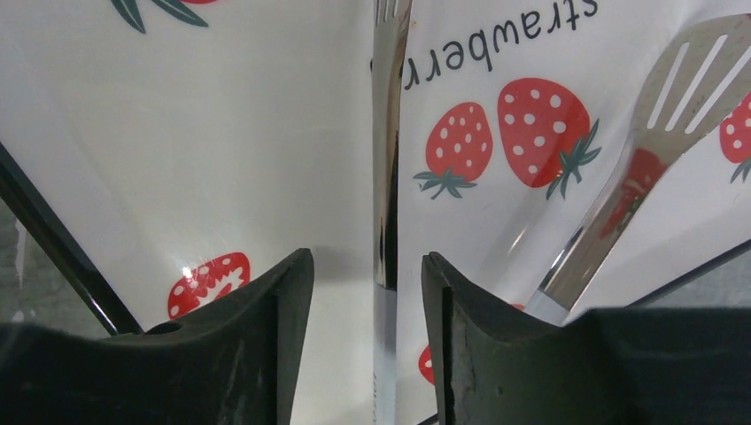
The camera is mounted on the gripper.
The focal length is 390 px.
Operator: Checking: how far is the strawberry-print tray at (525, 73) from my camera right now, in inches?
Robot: Approx. 7 inches.
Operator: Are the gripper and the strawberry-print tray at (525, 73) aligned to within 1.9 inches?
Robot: No.
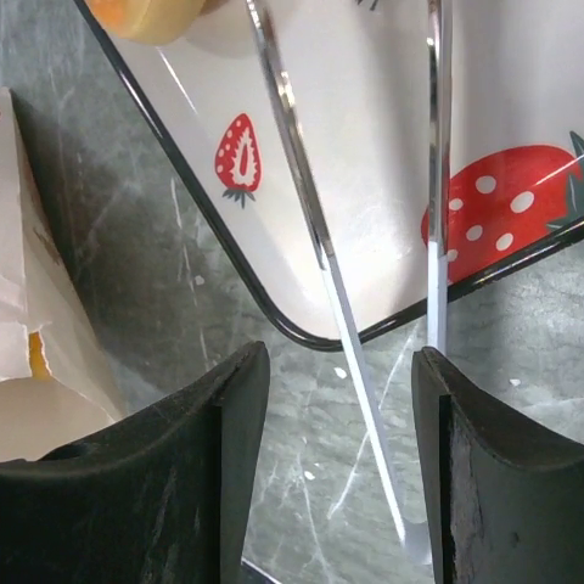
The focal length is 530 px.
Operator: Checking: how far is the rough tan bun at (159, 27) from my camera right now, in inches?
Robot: Approx. 9 inches.
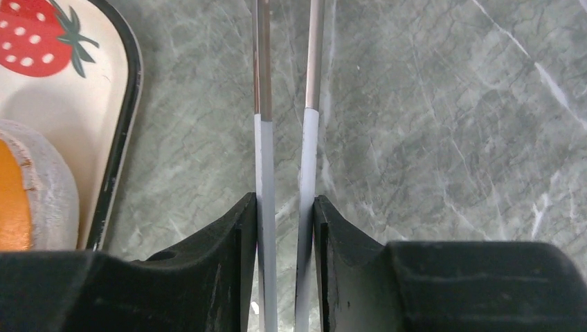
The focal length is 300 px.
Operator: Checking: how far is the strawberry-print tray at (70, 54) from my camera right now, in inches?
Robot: Approx. 7 inches.
